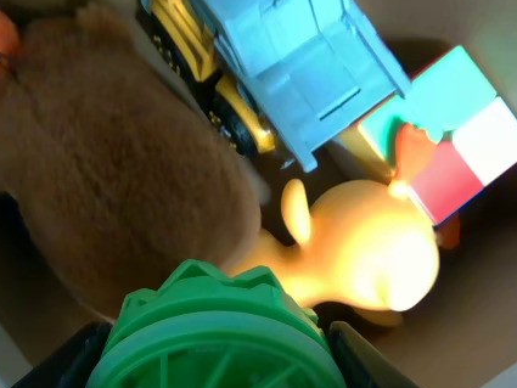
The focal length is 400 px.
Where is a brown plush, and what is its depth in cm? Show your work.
Location: (118, 172)
Edges: (30, 233), (180, 101)
Apparent size = √((180 − 30)² + (233 − 101)²) = 200 px
True size ≈ 5.8 cm
Depth = focal length × true size ÷ apparent size = 400 × 5.8 ÷ 200 = 11.6 cm
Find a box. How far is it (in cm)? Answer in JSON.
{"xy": [500, 327], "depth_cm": 12.1}
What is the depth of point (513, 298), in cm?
12.8
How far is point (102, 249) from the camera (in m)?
0.107
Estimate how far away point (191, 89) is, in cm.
16.6
